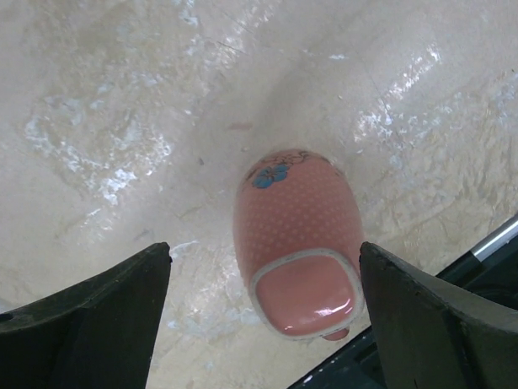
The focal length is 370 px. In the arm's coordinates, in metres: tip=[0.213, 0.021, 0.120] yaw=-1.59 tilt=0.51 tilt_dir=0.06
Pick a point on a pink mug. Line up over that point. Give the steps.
Pink mug: at (298, 236)
Where the gripper would land: (265, 244)
Gap right in the image ~ 0.016 m
Gap up in the image ~ 0.005 m
Image right, in the arm's axes = (cos(yaw), sin(yaw)) = (cos(-1.59), sin(-1.59)) = (-0.019, -1.000)
Image up, in the arm's axes = (-sin(yaw), cos(yaw)) = (1.000, -0.019)
Move = gap right * image right + gap up * image up = 0.016 * (-0.019, -1.000) + 0.005 * (1.000, -0.019) = (0.005, -0.016) m
Goal = tip + move = (0.213, 0.021) + (0.005, -0.016) = (0.218, 0.005) m
Length of the move = sqrt(0.005**2 + (-0.016)**2) = 0.017 m
Lined up to begin with (within 0.02 m)? 0.017 < 0.02, so yes
